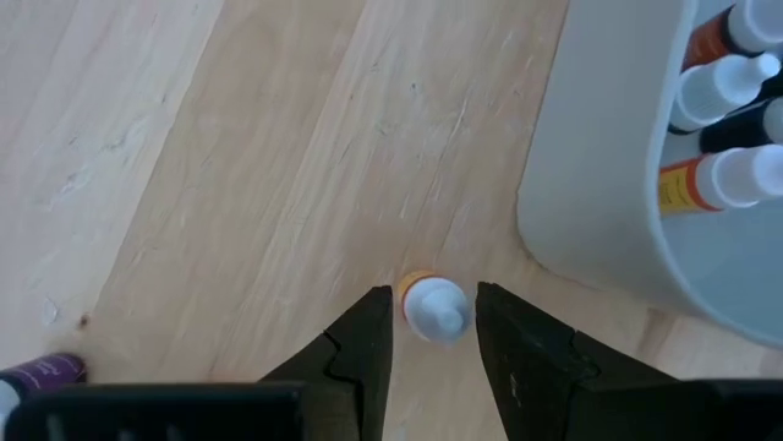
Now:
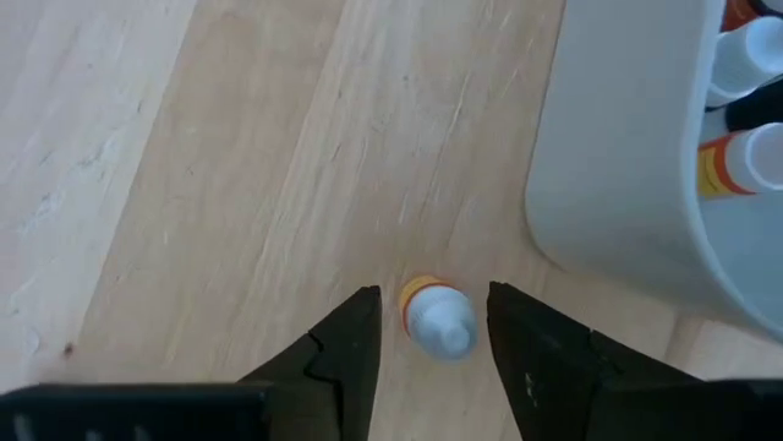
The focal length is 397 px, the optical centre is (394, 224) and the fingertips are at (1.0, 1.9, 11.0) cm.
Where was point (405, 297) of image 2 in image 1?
[404, 286]
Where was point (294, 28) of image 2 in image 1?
[313, 36]
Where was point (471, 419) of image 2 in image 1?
[459, 399]
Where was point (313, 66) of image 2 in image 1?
[328, 71]
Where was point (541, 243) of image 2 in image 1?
[529, 245]
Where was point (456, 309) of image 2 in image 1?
[451, 296]
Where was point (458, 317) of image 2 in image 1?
[452, 303]
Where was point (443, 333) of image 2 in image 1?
[439, 316]
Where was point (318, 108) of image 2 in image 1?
[331, 110]
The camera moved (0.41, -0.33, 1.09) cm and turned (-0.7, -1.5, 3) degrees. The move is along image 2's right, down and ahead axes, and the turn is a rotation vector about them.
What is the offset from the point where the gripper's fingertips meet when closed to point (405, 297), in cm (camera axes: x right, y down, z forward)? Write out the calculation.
Same point in image 1: (404, 286)
Lens distortion: small
With the camera's turn undone = (404, 286) rotated by (0.7, 1.5, -3) degrees = (417, 280)
Shift in y = 280 - 297 = -17 px
Pixels from centre = 280 - 224 = 56 px
Depth = (focal length * move down - pixels from centre * move ahead) / shift = (397 * (-0.33) - 56 * 1.09) / (-17) = (-131.01 - 61.04) / (-17) = -192.05 / (-17) = 11.3 cm
Right of the camera = (x - centre x) * depth / focal length = (405 - 394) * 11.3 / 397 = 0.3 cm
Down from the camera = (y - centre y) * depth / focal length = (297 - 224) * 11.3 / 397 = 2.1 cm
From the fingertips = (right, down, depth) - fingertips = (0.3, 2.1, 11.3) - (1.0, 1.9, 11.0) = (-0.7, 0.2, 0.3) cm
If I closed now, would that point be between the fingertips? yes
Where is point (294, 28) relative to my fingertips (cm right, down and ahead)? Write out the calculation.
Same point in image 1: (313, 36)
Lens distortion: small
With the camera's turn undone = (313, 36) rotated by (0.7, 1.5, -3) degrees = (313, 35)
Shift in x = 313 - 294 = 19 px
Pixels from centre = 313 - 394 = -81 px
Depth = (focal length * move right - pixels from centre * move ahead) / shift = (397 * 0.41 - (-81) * 1.09) / 19 = (162.77 - (-88.29)) / 19 = 251.06 / 19 = 13.2 cm
Right of the camera = (x - centre x) * depth / focal length = (294 - 394) * 13.2 / 397 = -3.3 cm
Down from the camera = (y - centre y) * depth / focal length = (28 - 224) * 13.2 / 397 = -6.5 cm
From the fingertips = (right, down, depth) - fingertips = (-3.3, -6.5, 13.2) - (1.0, 1.9, 11.0) = (-4.3, -8.4, 2.2) cm
If I closed now, would that point be between the fingertips? no
